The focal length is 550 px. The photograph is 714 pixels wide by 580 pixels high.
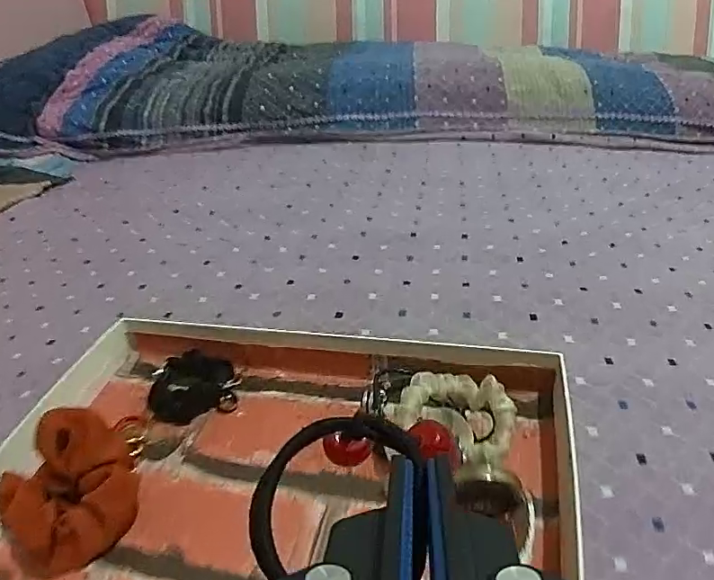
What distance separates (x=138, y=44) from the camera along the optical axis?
52.80 inches

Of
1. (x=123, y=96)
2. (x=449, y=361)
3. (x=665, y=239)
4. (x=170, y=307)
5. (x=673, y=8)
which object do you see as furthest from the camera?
(x=673, y=8)

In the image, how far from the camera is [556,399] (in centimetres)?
33.6

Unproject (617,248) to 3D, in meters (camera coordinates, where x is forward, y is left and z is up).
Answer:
(0.546, -0.275, 0.048)

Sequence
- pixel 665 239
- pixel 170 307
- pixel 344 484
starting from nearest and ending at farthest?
pixel 344 484
pixel 170 307
pixel 665 239

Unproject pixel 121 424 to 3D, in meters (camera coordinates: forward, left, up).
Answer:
(0.353, 0.164, -0.090)

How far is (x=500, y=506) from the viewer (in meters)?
0.254

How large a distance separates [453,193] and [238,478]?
0.518 m

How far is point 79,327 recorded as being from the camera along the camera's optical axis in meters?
0.484

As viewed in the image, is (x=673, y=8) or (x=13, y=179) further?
(x=673, y=8)

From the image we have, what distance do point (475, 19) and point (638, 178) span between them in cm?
92.0

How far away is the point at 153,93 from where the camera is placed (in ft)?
3.564

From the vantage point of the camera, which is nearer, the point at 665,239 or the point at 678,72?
the point at 665,239

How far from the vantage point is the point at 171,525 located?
0.279m

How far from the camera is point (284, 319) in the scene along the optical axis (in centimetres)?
46.4

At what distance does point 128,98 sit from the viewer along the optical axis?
1.091 metres

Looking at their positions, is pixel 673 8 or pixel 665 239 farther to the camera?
pixel 673 8

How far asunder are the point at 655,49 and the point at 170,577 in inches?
68.04

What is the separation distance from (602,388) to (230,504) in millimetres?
259

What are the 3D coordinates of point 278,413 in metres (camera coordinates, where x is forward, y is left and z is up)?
(0.360, 0.053, -0.081)

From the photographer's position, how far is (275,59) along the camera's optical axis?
124.7 cm

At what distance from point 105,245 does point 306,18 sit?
1.172m

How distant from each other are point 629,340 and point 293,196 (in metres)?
0.478
